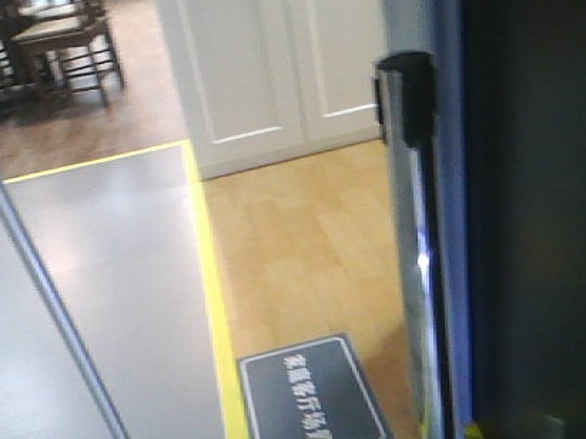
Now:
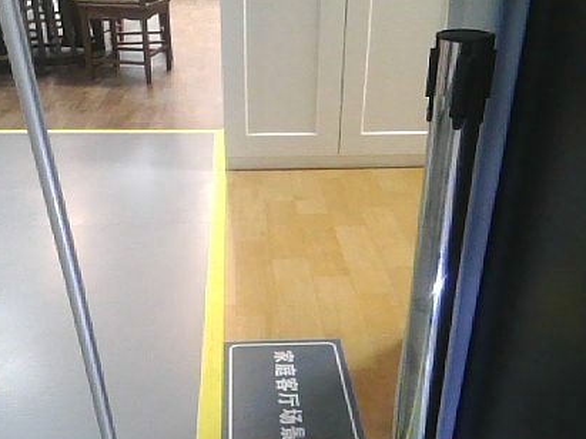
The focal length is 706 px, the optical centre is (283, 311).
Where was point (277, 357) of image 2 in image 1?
[289, 363]
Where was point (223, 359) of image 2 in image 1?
[238, 377]
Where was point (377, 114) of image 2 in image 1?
[336, 93]
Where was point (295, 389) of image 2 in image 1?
[313, 392]
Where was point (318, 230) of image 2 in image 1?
[302, 223]
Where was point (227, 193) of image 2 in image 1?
[206, 204]
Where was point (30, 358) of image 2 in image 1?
[55, 415]
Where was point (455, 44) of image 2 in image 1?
[395, 73]
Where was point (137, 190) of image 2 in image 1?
[119, 221]
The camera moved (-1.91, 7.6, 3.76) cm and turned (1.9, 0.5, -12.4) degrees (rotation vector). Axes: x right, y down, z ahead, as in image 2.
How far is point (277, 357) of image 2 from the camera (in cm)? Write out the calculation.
In image 1: (289, 363)
Lens distortion: small
Corrected for the turn = (289, 363) rotated by (-1.9, -0.5, 12.4) degrees = (269, 386)
Disparity in y = 386 − 357 = 29 px
Pixels from centre = 386 − 311 = 75 px
Depth = (focal length × move down − pixels from centre × move ahead) / disparity = (706 × 7.6 − 75 × 3.76) / 29 = (5365.6 − 282) / 29 = 5083.6 / 29 = 175.3 cm
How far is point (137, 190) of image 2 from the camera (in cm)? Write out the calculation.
In image 1: (119, 221)
Lens distortion: small
Corrected for the turn = (119, 221) rotated by (-1.9, -0.5, 12.4) degrees = (134, 211)
Disparity in y = 211 − 190 = 21 px
Pixels from centre = 211 − 311 = -100 px
Depth = (focal length × move down − pixels from centre × move ahead) / disparity = (706 × 7.6 − (-100) × 3.76) / 21 = (5365.6 − (-376)) / 21 = 5741.6 / 21 = 273.4 cm
